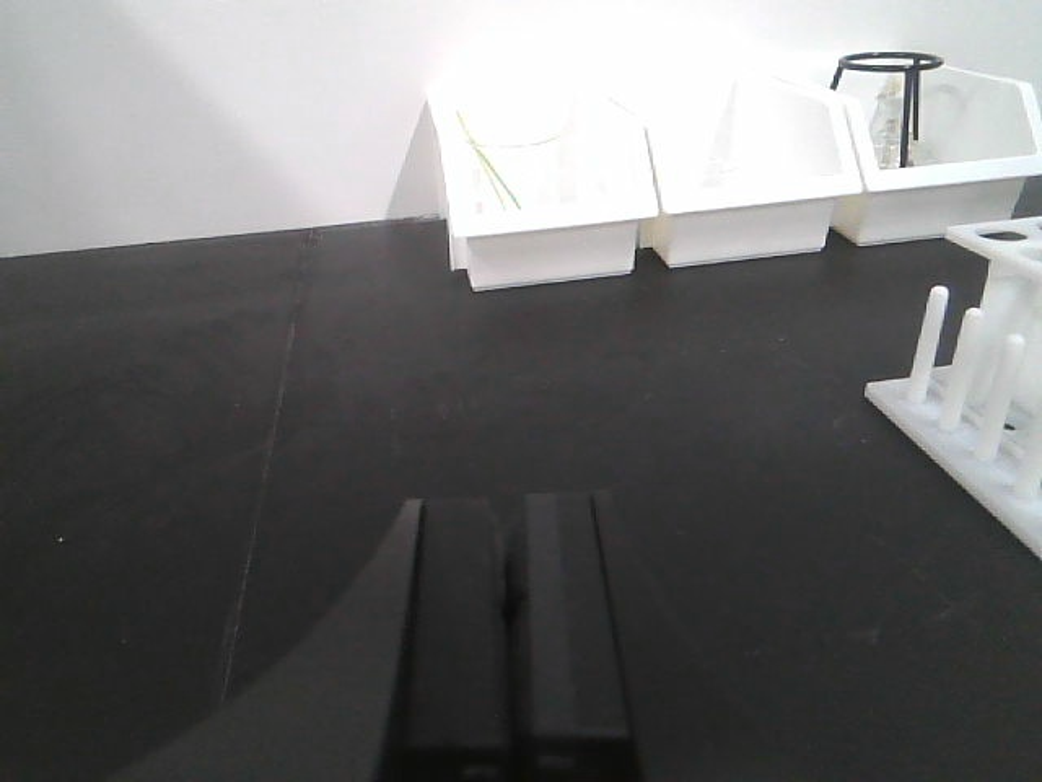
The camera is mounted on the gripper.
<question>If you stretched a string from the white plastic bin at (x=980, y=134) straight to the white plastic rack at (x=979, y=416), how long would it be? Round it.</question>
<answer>about 15 in</answer>
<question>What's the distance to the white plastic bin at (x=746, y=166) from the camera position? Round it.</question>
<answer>about 30 in</answer>
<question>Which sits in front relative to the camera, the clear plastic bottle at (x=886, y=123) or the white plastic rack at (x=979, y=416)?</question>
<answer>the white plastic rack</answer>
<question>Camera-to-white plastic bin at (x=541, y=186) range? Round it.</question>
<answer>about 28 in</answer>
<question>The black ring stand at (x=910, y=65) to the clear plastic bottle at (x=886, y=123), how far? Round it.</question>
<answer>about 2 in</answer>
